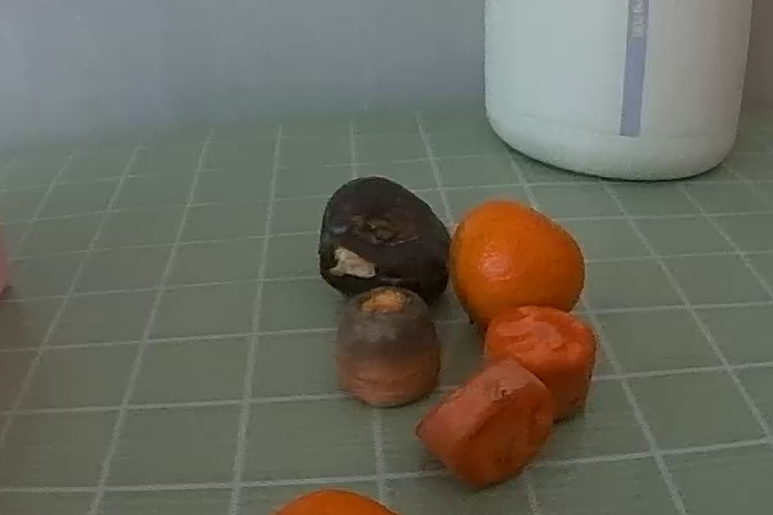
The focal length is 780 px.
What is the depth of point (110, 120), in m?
0.462
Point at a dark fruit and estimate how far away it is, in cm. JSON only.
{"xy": [385, 333], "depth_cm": 21.4}
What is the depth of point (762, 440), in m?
0.199
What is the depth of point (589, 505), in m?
0.187
